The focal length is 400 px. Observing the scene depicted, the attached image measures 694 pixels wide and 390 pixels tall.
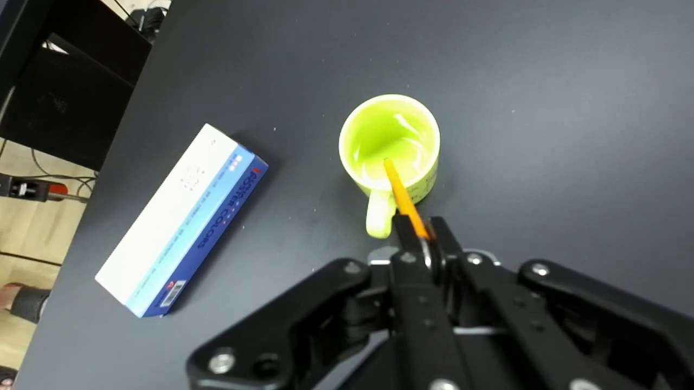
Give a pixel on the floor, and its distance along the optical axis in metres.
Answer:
[32,227], 1.367 metres

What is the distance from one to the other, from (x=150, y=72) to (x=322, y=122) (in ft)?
0.81

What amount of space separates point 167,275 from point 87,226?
6.52 inches

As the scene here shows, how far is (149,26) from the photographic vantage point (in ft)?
4.78

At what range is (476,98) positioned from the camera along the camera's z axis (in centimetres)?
42.5

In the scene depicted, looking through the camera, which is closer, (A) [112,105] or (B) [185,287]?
(B) [185,287]

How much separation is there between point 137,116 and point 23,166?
1309 millimetres

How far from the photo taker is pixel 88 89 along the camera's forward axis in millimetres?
1033

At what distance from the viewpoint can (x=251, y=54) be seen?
49.1 centimetres

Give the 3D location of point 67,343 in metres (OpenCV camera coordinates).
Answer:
(-0.323, 0.169, 0.458)

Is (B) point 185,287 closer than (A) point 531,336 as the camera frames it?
No

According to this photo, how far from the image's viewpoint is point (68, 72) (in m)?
1.00

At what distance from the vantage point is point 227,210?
0.43 m

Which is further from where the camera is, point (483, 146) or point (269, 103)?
point (269, 103)

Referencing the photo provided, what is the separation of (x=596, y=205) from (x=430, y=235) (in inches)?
11.92

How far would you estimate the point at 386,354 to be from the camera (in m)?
0.09

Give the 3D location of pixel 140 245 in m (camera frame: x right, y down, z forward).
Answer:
(-0.217, 0.051, 0.415)

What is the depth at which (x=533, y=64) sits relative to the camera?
0.42m
